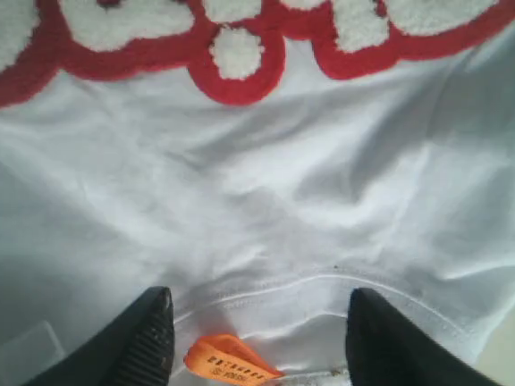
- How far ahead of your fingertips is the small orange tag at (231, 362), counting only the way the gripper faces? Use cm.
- Roughly 3.7 cm.
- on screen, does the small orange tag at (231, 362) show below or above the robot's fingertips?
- Below.
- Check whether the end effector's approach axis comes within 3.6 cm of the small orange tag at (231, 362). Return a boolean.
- False
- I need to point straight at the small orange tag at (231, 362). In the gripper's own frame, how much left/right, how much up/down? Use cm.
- 1.0 cm left; 4.8 cm down.
